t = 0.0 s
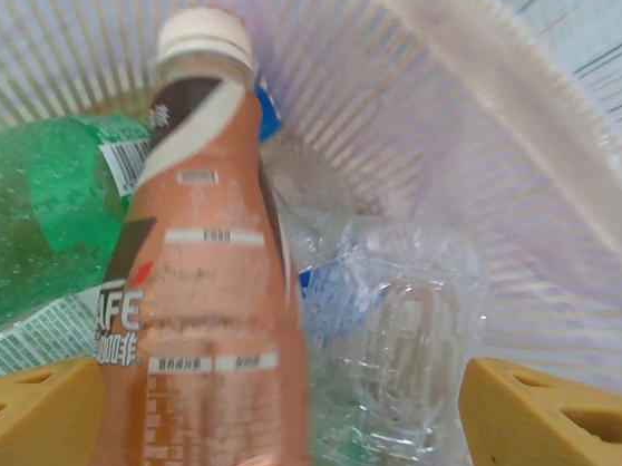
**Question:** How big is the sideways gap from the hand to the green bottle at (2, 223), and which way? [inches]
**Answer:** Around 2.9 inches left.

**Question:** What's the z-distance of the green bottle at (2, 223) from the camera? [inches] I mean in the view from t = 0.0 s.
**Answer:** It's 4.6 inches away.

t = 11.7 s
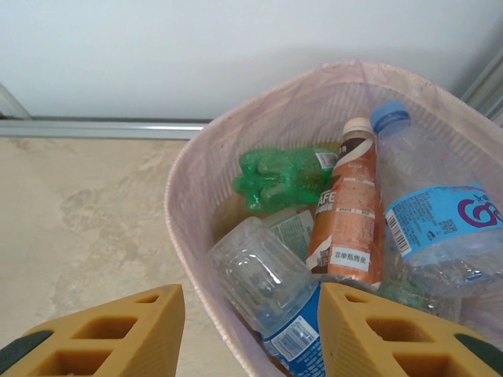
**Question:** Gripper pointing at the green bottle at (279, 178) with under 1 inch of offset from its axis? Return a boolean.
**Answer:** False

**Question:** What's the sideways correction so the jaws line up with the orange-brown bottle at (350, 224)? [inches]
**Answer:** It's 3.0 inches right.

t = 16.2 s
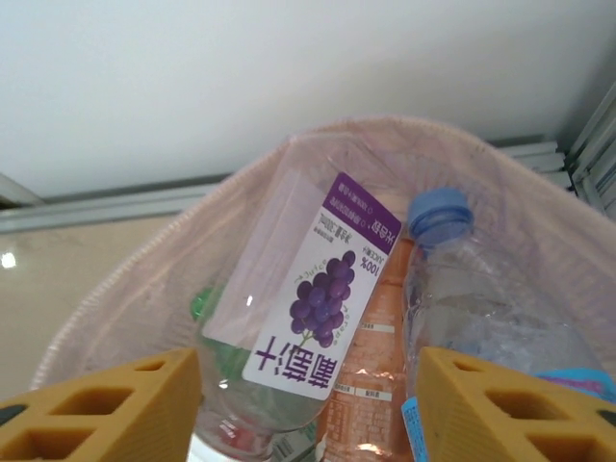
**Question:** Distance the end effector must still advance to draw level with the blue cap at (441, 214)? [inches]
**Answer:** Roughly 4.0 inches ahead of the tips.

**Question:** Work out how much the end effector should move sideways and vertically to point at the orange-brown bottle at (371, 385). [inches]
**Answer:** You'd go 1.1 inches right and 2.8 inches down.

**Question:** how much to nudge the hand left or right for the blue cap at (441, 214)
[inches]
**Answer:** Something like 2.6 inches right.

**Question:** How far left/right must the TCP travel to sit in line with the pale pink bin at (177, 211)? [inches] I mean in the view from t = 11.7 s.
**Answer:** Just about 2.1 inches left.

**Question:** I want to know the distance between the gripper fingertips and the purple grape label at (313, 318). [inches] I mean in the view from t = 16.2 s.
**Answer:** The purple grape label at (313, 318) is 2.8 inches away.

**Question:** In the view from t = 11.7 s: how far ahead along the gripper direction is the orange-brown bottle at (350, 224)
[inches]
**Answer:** 5.4 inches.

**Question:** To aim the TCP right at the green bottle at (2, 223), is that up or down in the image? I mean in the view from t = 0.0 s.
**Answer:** Up, in the image.

